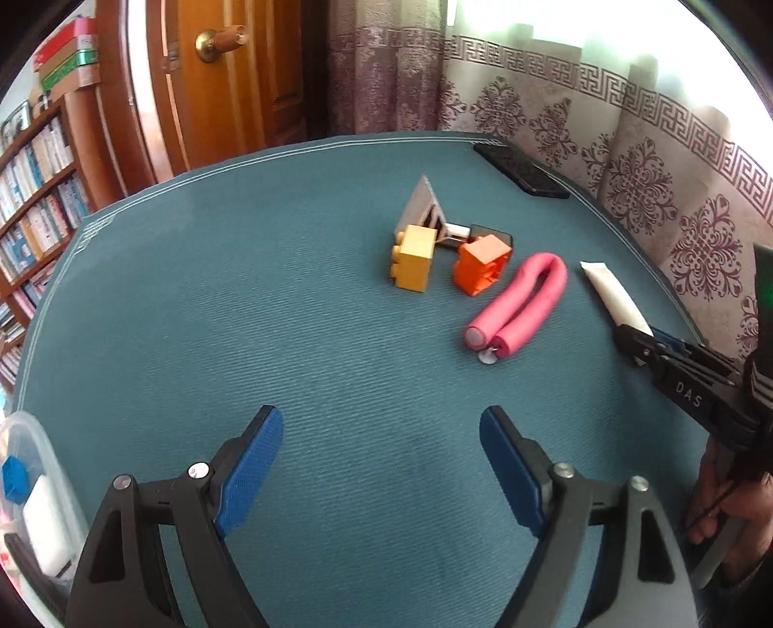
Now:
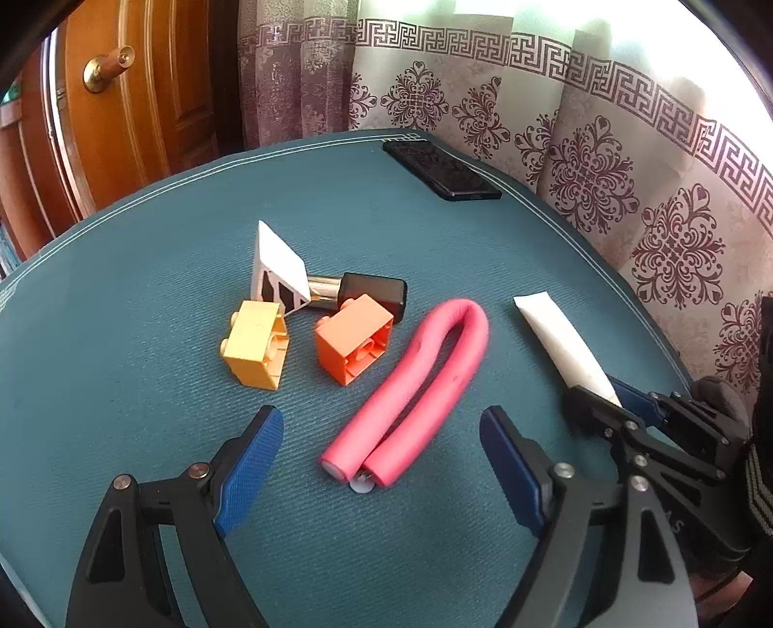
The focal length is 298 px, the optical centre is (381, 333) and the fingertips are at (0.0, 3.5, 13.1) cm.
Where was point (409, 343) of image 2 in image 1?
[516, 274]
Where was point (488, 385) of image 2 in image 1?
[565, 314]
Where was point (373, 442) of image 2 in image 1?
[501, 323]
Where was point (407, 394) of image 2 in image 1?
[520, 299]
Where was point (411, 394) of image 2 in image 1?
[522, 301]
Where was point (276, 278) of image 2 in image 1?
[437, 212]
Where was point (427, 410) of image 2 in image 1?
[532, 313]
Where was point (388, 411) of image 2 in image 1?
[510, 306]
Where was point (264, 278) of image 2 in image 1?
[430, 209]
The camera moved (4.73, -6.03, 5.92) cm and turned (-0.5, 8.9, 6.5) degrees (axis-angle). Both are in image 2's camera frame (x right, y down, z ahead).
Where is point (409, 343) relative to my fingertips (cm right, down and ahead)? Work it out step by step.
Same point in image 1: (516, 274)
Lens distortion: too large to triangulate
Estimated depth ≈ 15.7 cm
Right of the camera = (x − centre x) × depth / focal length = (409 − 381) × 15.7 / 298 = 1.5 cm
Down from the camera = (y − centre y) × depth / focal length = (343 − 333) × 15.7 / 298 = 0.5 cm
Offset = (right, down, depth) − fingertips = (1.5, 0.5, 15.7) − (0.0, 3.5, 13.1) = (1.5, -3.0, 2.6) cm
Would the fingertips close on that exact spot? no
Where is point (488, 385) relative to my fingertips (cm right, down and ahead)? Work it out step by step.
Same point in image 1: (565, 314)
Lens distortion: too large to triangulate
Estimated depth ≈ 16.1 cm
Right of the camera ≈ 6.1 cm
Down from the camera ≈ 2.9 cm
Offset = (right, down, depth) − fingertips = (6.1, 2.9, 16.1) − (0.0, 3.5, 13.1) = (6.1, -0.6, 3.0) cm
Would the fingertips close on that exact spot? no
